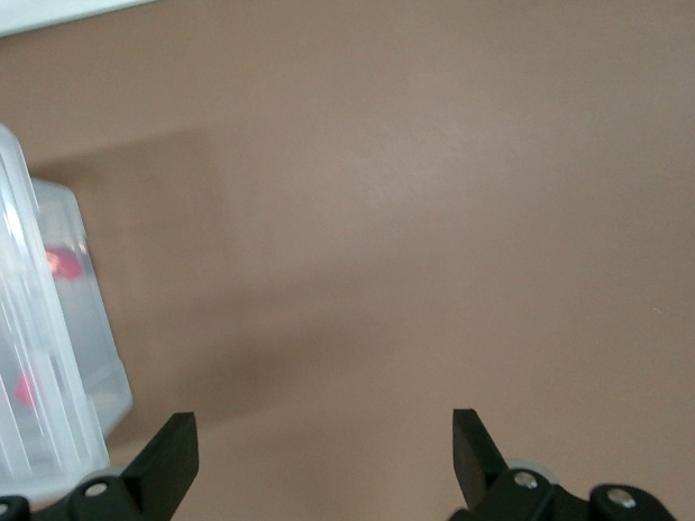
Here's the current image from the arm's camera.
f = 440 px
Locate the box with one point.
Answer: column 94, row 372
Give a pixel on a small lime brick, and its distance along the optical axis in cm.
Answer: No small lime brick in this image
